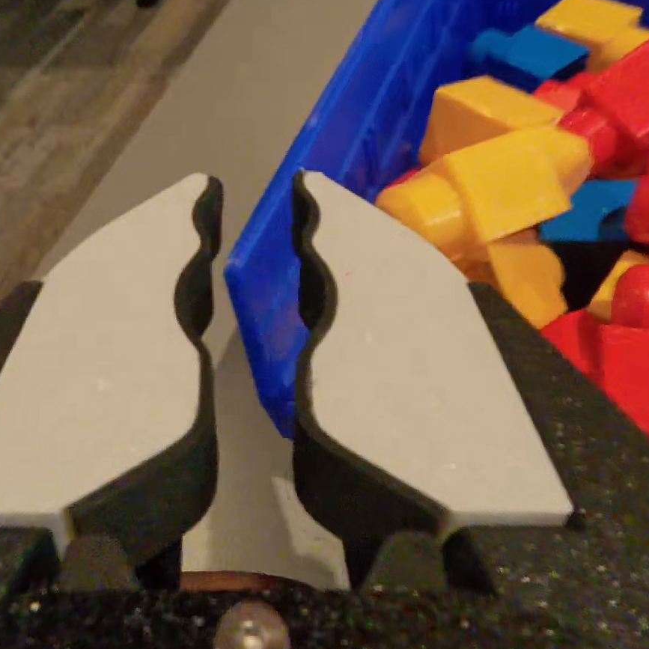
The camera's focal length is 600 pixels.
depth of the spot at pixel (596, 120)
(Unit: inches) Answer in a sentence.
In this image, the depth of the spot at pixel (596, 120) is roughly 9.2in.

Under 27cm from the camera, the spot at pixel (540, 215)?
yes

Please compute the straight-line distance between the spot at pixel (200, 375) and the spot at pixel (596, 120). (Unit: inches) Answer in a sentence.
The direct distance between the spot at pixel (200, 375) and the spot at pixel (596, 120) works out to 8.4in.

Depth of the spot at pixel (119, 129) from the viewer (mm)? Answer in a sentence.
Measured from the camera, the spot at pixel (119, 129) is 1692mm away.

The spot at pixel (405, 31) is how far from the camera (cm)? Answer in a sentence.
From where the picture was taken, the spot at pixel (405, 31) is about 24.3cm away.

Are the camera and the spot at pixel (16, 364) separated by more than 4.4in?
no

